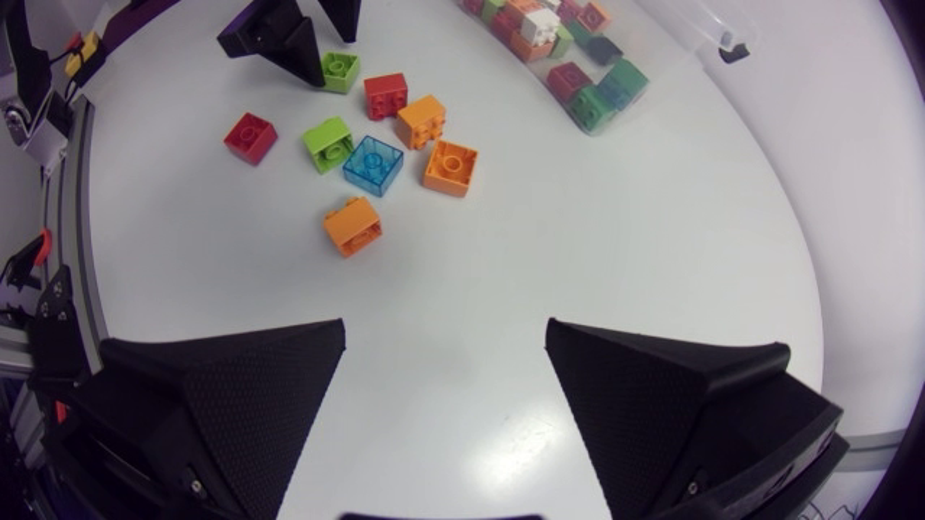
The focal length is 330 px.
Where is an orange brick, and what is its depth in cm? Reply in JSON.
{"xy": [451, 165], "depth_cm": 23.4}
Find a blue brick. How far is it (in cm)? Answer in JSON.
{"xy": [373, 163], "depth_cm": 22.2}
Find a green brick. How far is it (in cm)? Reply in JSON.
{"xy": [338, 64], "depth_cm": 24.5}
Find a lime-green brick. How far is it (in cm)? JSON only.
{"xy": [328, 142], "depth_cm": 20.8}
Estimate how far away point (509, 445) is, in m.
0.196
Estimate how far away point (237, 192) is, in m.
0.220
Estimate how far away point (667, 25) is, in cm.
13.8
